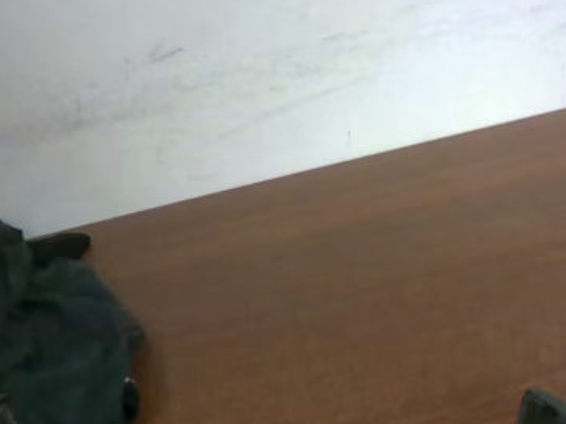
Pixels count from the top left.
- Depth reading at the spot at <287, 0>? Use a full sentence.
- In camera coordinates, the spot at <287, 0> has a depth of 546 millimeters.
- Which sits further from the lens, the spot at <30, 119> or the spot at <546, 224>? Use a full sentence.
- Between the spot at <546, 224> and the spot at <30, 119>, the object deeper in the scene is the spot at <30, 119>.
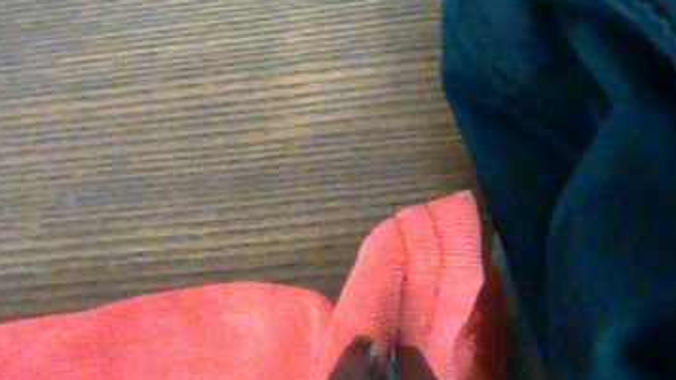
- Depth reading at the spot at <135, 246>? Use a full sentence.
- In camera coordinates, the spot at <135, 246> has a depth of 135 millimeters.
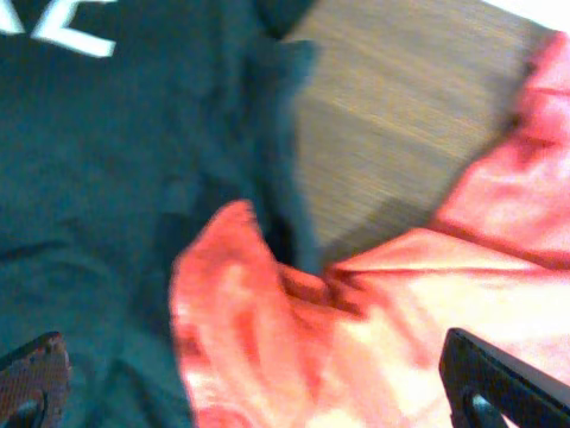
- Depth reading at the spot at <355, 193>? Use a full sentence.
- In camera coordinates, the spot at <355, 193> has a depth of 302 millimeters.
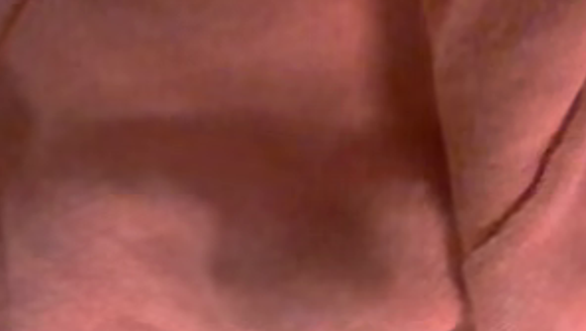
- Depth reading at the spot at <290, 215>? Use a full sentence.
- In camera coordinates, the spot at <290, 215> has a depth of 134 millimeters.
